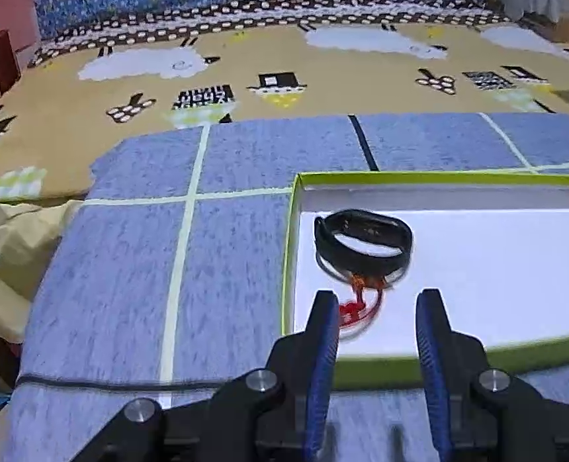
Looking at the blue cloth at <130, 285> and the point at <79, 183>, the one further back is the point at <79, 183>.
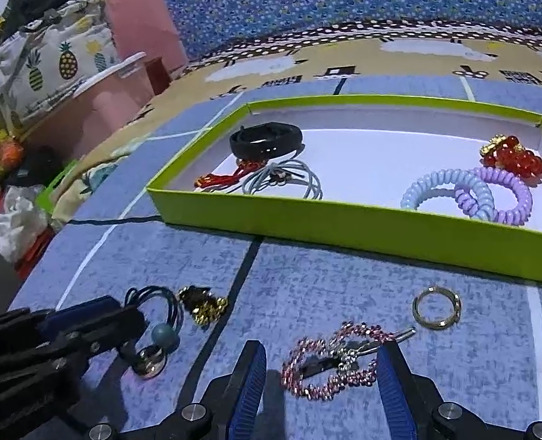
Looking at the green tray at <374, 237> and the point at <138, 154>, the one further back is the point at <138, 154>.
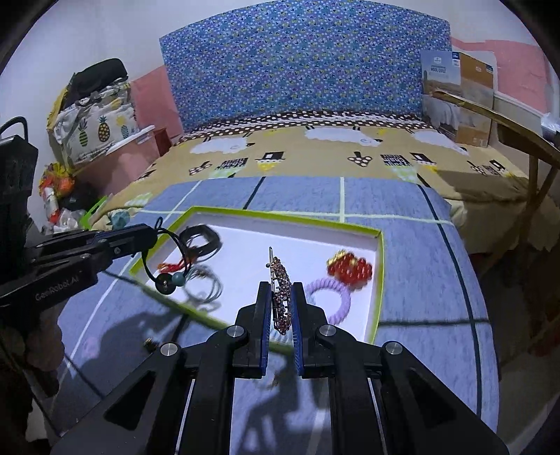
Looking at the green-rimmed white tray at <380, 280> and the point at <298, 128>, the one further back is the point at <298, 128>.
